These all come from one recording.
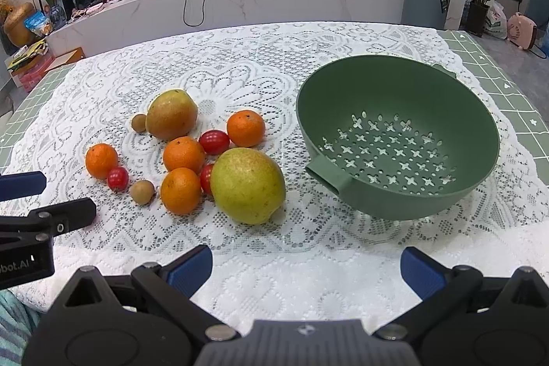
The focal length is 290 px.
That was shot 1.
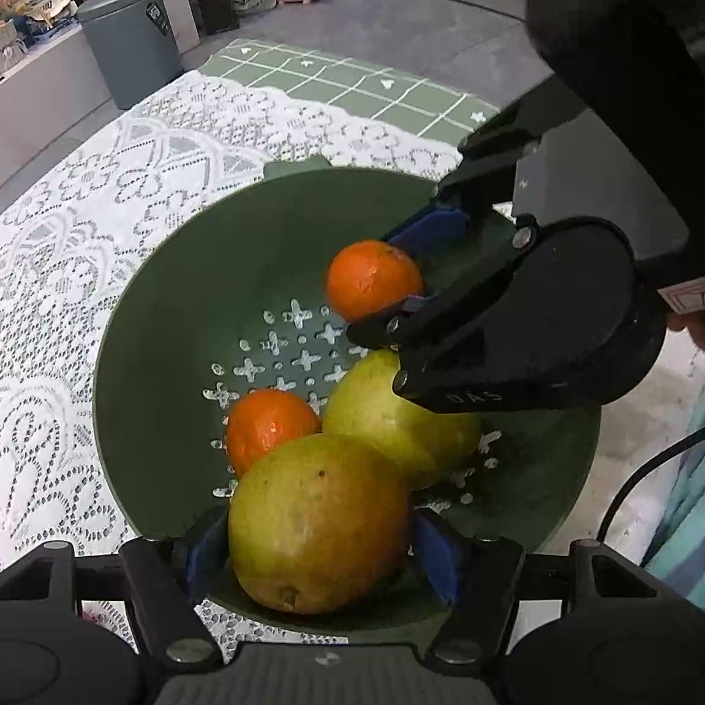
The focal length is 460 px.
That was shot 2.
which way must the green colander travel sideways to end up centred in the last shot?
Right
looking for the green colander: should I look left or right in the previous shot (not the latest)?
Right
